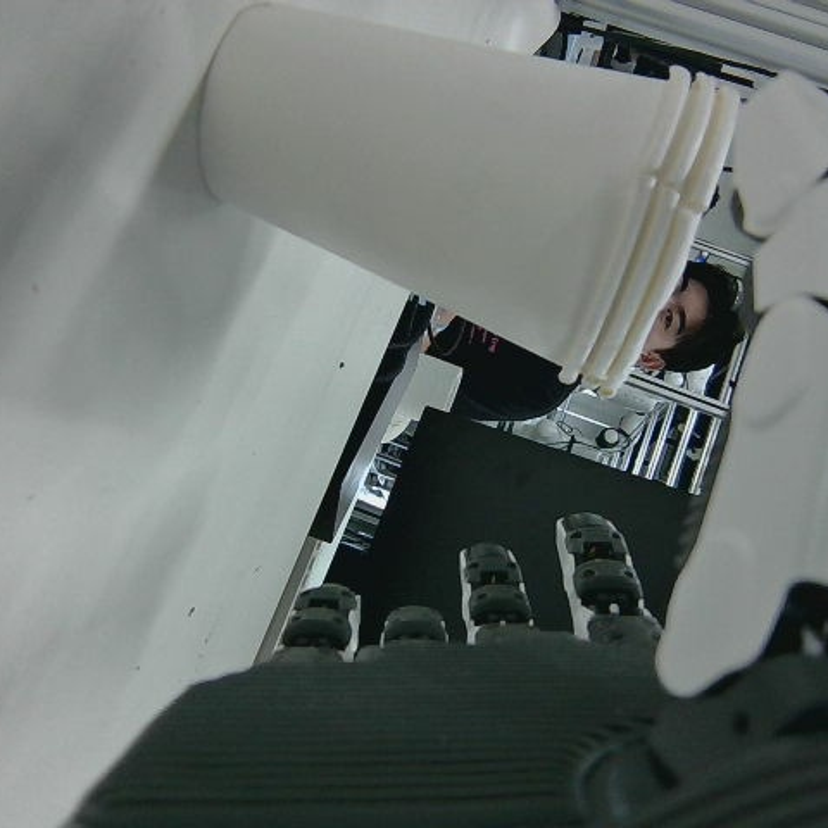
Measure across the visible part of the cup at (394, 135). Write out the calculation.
Real span: about 11.8 cm
Endpoints: (212, 64), (687, 250)
Span in pixels = sqrt((687 - 212)^2 + (250 - 64)^2) = 510 px
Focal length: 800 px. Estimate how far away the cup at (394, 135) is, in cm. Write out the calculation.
Distance = focal length * real span / span in pixels = 800 * 11.8 / 510 = 18.5 cm
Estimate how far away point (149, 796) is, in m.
0.078
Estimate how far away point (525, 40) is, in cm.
57.0
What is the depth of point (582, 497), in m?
0.669
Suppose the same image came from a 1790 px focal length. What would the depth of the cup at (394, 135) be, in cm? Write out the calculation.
Distance = focal length * real span / span in pixels = 1790 * 11.8 / 510 = 41.4 cm
